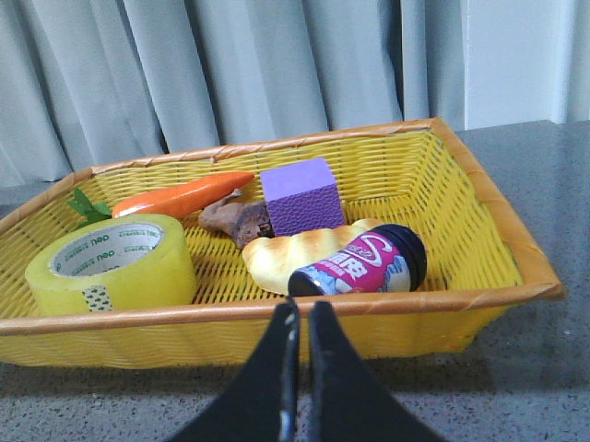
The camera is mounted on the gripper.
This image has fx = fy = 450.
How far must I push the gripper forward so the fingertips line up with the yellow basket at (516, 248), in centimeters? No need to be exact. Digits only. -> 10
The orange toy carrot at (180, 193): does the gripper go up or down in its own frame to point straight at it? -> down
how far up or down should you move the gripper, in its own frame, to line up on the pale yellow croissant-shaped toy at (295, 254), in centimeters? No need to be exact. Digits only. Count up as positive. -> -7
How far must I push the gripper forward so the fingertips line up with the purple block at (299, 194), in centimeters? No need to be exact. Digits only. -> 24
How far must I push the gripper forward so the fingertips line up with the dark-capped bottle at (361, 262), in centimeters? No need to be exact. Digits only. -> 14
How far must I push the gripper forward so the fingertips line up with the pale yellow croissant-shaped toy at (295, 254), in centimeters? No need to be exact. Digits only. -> 18
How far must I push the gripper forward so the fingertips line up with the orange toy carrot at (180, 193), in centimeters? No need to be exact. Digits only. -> 33
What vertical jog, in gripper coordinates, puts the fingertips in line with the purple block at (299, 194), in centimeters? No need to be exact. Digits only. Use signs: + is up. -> -4
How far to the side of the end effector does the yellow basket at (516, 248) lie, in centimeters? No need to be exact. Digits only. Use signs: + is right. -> 11
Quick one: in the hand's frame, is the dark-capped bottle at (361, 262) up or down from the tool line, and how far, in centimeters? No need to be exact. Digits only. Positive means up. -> -5
